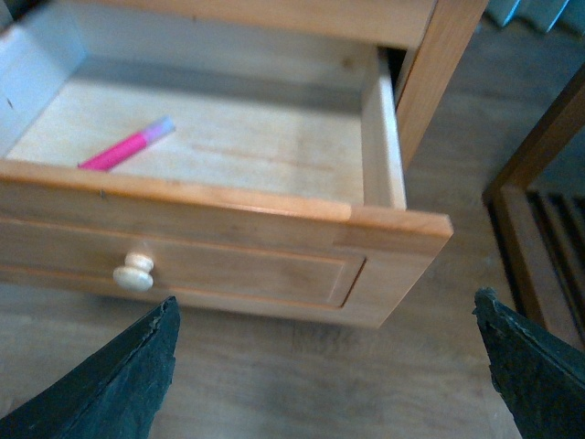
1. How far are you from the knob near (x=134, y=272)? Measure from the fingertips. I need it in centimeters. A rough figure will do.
The gap is 17 centimeters.
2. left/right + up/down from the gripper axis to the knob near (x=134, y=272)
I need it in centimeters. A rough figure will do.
It's 11 centimeters to the left and 7 centimeters down.
